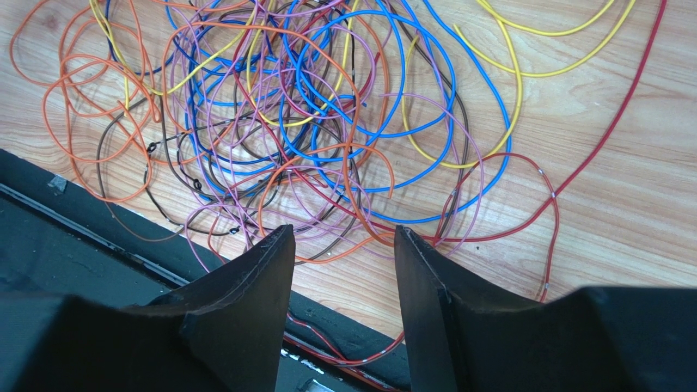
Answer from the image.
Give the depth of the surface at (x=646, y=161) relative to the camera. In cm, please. 18.6 centimeters
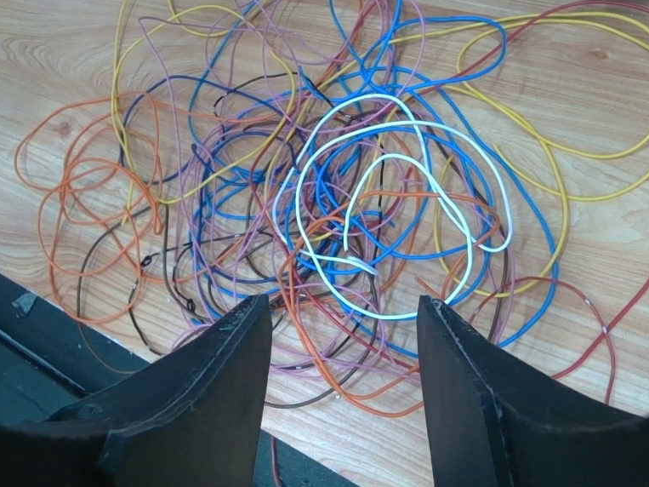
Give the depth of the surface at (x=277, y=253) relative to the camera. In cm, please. 32.3 centimeters
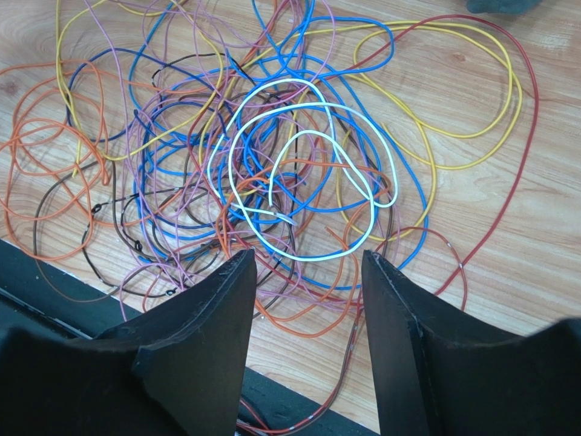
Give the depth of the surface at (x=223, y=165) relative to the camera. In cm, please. 28.0 centimeters
